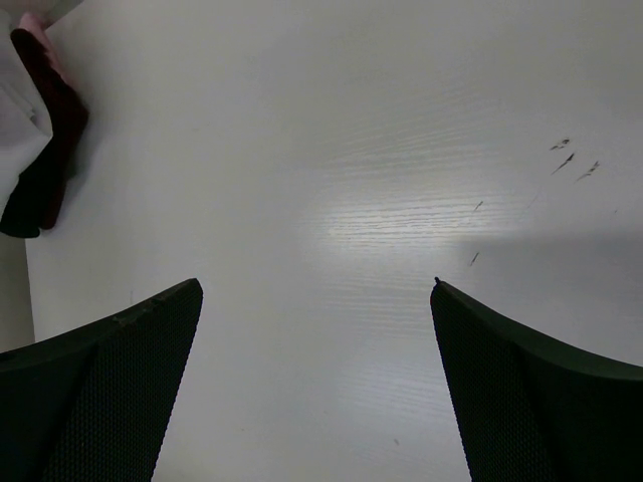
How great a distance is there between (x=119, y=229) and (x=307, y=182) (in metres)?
0.308

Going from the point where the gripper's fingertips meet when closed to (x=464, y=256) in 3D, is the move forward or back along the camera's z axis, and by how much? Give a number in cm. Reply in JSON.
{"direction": "forward", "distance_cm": 12.2}

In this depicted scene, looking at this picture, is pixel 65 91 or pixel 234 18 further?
pixel 65 91

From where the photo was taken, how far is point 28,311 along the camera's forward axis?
0.716m

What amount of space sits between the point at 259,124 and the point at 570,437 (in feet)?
1.139

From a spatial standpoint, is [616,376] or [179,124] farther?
[179,124]

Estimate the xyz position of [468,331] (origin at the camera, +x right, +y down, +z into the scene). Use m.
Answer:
(0.038, 0.026, 0.108)

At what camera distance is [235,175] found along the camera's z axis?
38.5cm

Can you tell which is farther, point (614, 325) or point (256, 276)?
point (256, 276)

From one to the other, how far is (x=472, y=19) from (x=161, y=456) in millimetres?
570

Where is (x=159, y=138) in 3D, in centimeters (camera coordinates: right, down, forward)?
(-19.6, -11.4, 44.8)

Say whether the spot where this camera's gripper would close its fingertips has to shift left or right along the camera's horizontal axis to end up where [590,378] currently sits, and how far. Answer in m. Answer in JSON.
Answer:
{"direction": "right", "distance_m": 0.046}

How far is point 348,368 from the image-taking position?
329 mm

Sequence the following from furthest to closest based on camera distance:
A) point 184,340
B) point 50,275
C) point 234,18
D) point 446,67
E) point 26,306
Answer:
point 26,306 > point 50,275 > point 234,18 > point 446,67 > point 184,340

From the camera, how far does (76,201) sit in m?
0.563

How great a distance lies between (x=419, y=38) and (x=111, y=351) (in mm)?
276

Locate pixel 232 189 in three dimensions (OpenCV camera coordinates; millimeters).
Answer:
(-97, -48, 389)

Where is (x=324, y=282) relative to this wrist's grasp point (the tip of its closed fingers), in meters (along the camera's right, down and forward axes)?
(0.000, 0.019, 0.187)

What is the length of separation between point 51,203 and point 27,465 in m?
0.620

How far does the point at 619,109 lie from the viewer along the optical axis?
0.219m

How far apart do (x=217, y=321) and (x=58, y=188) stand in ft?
1.144

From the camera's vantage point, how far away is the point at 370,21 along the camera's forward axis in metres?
0.297

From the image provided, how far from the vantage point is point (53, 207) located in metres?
0.577

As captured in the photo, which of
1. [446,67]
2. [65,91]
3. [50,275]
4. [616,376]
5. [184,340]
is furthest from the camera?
[50,275]

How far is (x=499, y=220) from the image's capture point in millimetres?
258

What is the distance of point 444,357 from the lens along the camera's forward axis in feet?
0.436

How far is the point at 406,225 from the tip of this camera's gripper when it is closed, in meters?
0.159
